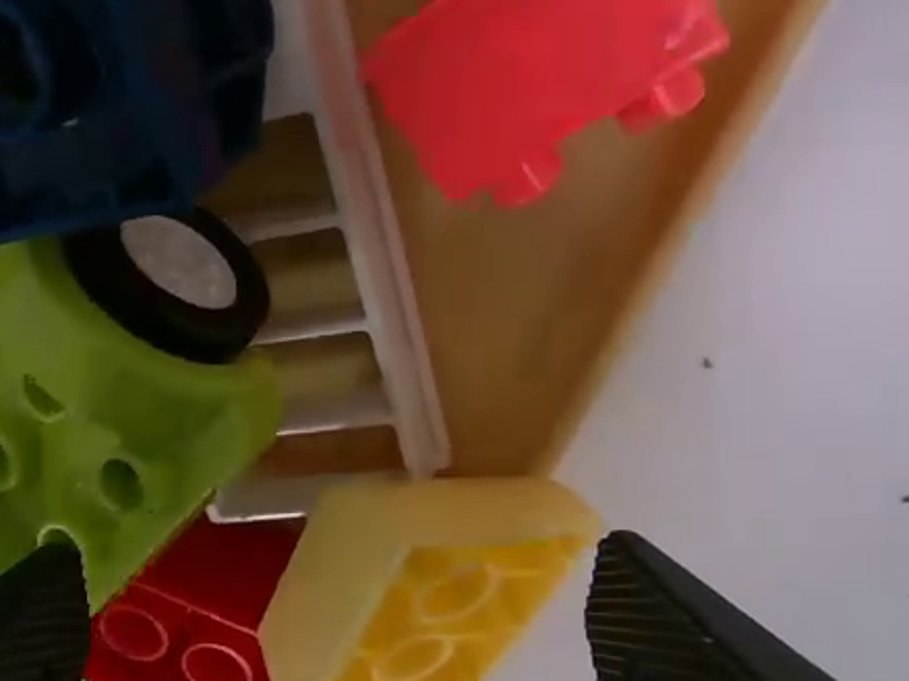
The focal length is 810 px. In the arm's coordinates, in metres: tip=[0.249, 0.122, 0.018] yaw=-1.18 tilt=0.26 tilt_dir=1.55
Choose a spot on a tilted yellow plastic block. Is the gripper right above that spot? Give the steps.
Tilted yellow plastic block: pixel (423, 615)
Where the gripper would land: (361, 524)
Gap right in the picture ~ 0.009 m
Gap up in the picture ~ -0.013 m
Picture right, in the arm's axes = (cos(yaw), sin(yaw)) = (cos(-1.18), sin(-1.18)) = (0.381, -0.925)
Picture up, in the arm's axes = (-sin(yaw), cos(yaw)) = (0.925, 0.381)
Move = gap right * picture right + gap up * picture up = 0.009 * (0.381, -0.925) + (-0.013) * (0.925, 0.381) = (-0.009, -0.013) m
Target = tip + move = (0.249, 0.122) + (-0.009, -0.013) = (0.240, 0.109) m
Distance to move = sqrt((-0.009)**2 + (-0.013)**2) = 0.016 m
Lined up (within 0.02 m)? 0.016 < 0.02, so yes
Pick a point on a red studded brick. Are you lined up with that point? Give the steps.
Red studded brick: pixel (218, 669)
Where the gripper would land: (361, 524)
Gap right in the picture ~ -0.029 m
Gap up in the picture ~ -0.047 m
Picture right, in the arm's axes = (cos(yaw), sin(yaw)) = (cos(-1.18), sin(-1.18)) = (0.381, -0.925)
Picture up, in the arm's axes = (-sin(yaw), cos(yaw)) = (0.925, 0.381)
Move = gap right * picture right + gap up * picture up = -0.029 * (0.381, -0.925) + (-0.047) * (0.925, 0.381) = (-0.055, 0.009) m
Target = tip + move = (0.249, 0.122) + (-0.055, 0.009) = (0.194, 0.131) m
Distance to move = sqrt((-0.055)**2 + 0.009**2) = 0.056 m
Lined up (within 0.02 m)? 0.056 >= 0.02, so no
